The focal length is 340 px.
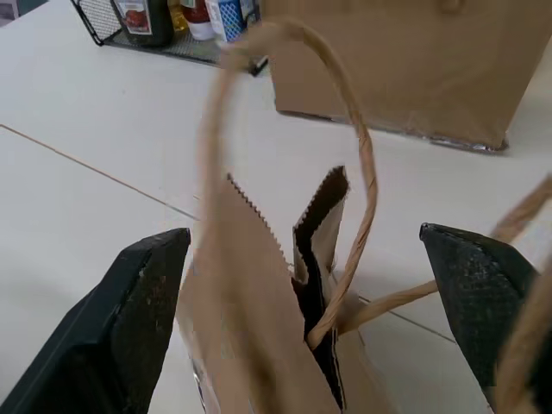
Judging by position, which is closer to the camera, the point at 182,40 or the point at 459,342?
the point at 459,342

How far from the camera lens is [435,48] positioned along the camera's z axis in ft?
0.82

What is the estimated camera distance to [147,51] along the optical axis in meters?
0.48

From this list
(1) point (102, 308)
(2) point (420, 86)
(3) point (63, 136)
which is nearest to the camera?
(1) point (102, 308)

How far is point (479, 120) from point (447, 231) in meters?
0.23

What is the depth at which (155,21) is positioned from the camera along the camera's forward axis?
0.45 meters

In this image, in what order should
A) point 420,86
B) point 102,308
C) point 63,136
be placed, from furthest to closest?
point 63,136 > point 420,86 > point 102,308

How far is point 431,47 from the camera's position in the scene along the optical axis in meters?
0.25

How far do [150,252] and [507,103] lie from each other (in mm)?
291

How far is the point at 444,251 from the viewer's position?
0.09m

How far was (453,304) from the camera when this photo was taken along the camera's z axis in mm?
85

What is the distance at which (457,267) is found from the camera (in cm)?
8.3

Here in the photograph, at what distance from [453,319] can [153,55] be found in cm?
50.5

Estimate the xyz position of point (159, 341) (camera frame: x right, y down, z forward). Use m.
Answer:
(-0.025, 0.031, 0.076)

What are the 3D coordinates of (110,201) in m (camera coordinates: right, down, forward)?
(-0.155, -0.005, 0.322)

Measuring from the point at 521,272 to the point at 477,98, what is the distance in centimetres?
24.8

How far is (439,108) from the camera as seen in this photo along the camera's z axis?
11.16 inches

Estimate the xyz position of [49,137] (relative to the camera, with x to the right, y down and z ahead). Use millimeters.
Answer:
(-266, -82, 399)

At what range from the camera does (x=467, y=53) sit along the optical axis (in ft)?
0.80

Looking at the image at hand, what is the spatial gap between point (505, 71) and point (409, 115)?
77 mm

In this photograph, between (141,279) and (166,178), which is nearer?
(141,279)

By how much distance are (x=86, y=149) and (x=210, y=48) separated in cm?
21.1

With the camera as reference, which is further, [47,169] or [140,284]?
[47,169]
